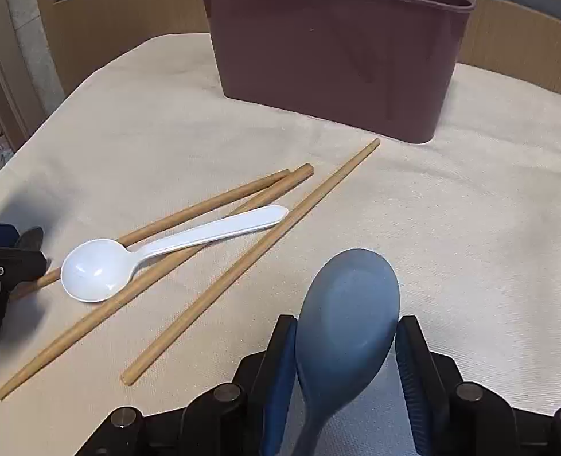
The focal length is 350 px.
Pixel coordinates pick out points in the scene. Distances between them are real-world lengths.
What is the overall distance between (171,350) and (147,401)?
27 mm

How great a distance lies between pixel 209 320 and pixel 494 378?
133mm

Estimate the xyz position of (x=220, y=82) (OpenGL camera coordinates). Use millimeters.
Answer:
(-59, 131, -301)

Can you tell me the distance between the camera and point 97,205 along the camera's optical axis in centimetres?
21.8

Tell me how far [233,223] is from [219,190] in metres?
0.03

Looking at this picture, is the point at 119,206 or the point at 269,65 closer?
the point at 119,206

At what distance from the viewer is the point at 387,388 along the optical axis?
13.1 centimetres

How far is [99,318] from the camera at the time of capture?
16.2 centimetres

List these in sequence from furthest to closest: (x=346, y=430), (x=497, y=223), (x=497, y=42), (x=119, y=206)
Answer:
1. (x=497, y=42)
2. (x=119, y=206)
3. (x=497, y=223)
4. (x=346, y=430)

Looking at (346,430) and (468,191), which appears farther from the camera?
(468,191)

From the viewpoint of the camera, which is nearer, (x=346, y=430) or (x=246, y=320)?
(x=346, y=430)

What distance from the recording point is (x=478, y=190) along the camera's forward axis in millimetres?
193

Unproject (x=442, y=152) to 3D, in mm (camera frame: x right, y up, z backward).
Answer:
(108, 53, -218)

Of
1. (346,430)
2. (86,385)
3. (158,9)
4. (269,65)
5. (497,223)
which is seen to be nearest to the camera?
(346,430)

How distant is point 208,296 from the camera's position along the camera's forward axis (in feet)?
0.54

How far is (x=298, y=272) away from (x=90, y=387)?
12.2 cm

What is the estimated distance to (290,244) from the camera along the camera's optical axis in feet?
0.60

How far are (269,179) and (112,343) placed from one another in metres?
0.13

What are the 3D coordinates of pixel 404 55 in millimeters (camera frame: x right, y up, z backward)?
(69, 102, -180)

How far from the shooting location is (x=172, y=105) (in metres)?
0.28

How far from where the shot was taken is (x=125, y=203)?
8.46 inches

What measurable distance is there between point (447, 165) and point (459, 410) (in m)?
0.18

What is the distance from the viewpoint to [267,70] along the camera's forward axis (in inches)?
9.42
